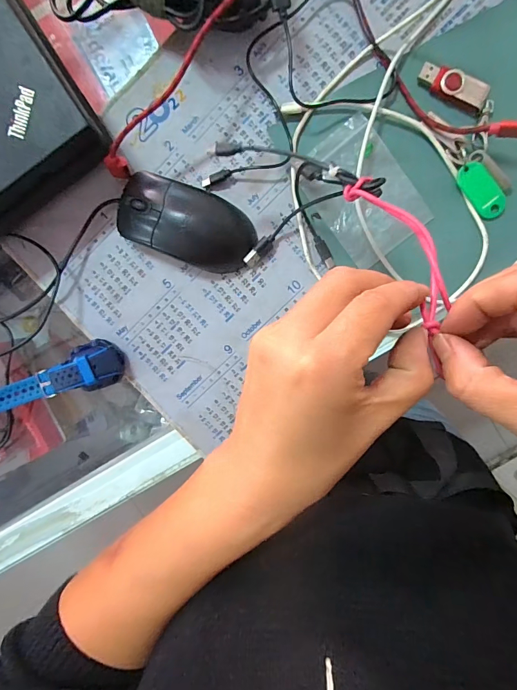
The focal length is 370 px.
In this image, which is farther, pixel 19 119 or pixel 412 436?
pixel 412 436

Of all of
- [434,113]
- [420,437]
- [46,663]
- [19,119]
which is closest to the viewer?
[46,663]

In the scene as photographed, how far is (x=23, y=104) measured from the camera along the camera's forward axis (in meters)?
0.247

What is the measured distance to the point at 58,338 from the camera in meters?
0.384

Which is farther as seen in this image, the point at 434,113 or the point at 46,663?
the point at 434,113

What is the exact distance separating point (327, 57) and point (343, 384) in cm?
28.7

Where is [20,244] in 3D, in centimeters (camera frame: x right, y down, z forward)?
(-20.7, -8.7, 32.2)

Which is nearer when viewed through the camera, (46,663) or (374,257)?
(46,663)

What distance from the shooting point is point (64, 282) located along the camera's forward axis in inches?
12.75

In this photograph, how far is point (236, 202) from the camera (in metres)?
0.307

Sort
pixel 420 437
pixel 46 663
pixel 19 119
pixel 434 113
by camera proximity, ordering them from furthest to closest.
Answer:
pixel 420 437 > pixel 434 113 > pixel 19 119 > pixel 46 663

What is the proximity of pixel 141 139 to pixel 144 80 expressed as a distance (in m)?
0.047

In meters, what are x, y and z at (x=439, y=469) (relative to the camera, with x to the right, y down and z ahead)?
(0.144, 0.100, 0.297)

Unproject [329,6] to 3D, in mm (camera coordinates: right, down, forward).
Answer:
(54, -259, 284)

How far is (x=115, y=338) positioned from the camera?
1.077 feet

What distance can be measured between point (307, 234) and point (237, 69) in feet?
0.461

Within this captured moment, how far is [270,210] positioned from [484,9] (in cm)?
21.4

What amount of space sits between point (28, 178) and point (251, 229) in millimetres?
168

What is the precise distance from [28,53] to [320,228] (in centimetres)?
22.8

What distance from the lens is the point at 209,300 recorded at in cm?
32.1

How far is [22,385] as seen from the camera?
1.081 feet

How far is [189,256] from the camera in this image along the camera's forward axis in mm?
294

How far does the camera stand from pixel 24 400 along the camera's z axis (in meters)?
0.331
